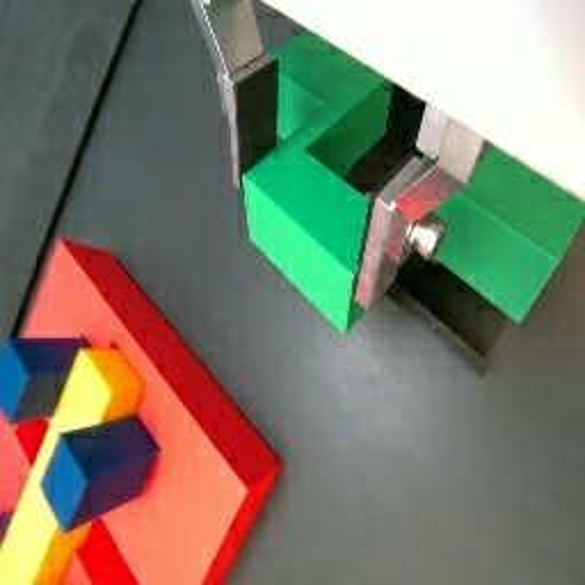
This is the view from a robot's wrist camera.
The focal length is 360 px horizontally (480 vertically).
Less than 12 cm between the lens and the point at 51,412? Return a boolean.

false

Check whether the distance from the camera to the point at 323,355 exceeds 20 cm. Return a boolean.

true

How far back from the lens is the point at 277,83 (cm)? Leave out the unit.

16.2

Tell me if the point at 97,76 is nearer to the camera than 60 cm. Return a boolean.

true

Tell me if the point at 279,343 is nearer to the camera than 66 cm. Return a boolean.

true

